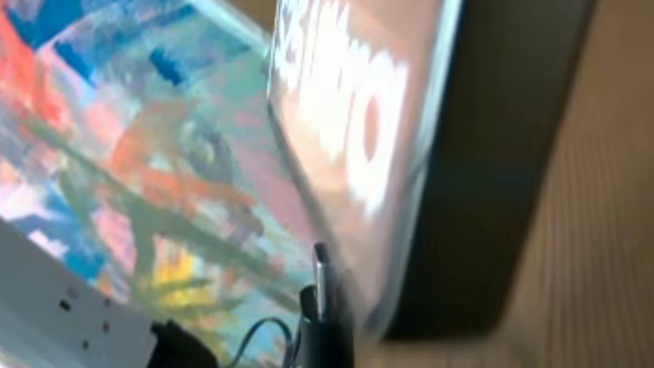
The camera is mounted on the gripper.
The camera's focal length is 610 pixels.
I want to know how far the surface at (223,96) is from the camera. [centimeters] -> 98.1 centimeters.
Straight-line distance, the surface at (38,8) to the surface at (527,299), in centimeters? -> 87.6 centimeters.
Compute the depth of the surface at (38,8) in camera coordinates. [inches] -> 37.1 inches.
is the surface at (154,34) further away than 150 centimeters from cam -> No.
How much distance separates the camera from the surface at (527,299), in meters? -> 0.380 meters.
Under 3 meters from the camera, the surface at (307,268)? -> Yes.
